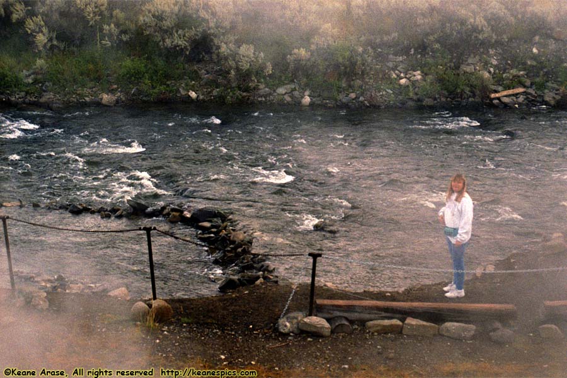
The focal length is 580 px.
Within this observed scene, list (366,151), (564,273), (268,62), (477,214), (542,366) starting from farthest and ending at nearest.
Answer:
(268,62) > (366,151) > (477,214) > (564,273) > (542,366)

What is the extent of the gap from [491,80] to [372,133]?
9362 mm

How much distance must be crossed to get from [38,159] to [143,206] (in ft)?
23.4

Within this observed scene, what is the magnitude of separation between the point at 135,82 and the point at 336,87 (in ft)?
35.4

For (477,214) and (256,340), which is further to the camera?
(477,214)

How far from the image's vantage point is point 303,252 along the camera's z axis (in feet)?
44.2

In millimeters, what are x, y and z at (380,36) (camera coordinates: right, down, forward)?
(5705, -8955, 34031)

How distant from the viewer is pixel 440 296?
10578 mm

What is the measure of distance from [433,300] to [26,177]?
1435cm

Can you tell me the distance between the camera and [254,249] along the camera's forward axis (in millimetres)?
13688

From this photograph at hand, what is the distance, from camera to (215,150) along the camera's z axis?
22000mm

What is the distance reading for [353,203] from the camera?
16.7 m

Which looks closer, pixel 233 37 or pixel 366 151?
pixel 366 151

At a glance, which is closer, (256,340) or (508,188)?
(256,340)

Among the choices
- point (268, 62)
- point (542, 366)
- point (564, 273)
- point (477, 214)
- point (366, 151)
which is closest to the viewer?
point (542, 366)

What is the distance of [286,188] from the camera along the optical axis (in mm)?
17922

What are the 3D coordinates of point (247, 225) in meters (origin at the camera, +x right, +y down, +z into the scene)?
(-0.94, 0.96, 15.09)

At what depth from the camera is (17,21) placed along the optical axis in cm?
3522

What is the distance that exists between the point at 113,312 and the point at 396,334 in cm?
468

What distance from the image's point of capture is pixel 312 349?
8617 millimetres

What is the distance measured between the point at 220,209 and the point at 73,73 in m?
19.5

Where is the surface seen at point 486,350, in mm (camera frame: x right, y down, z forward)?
(2985, 2374, 8531)

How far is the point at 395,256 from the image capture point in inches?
524
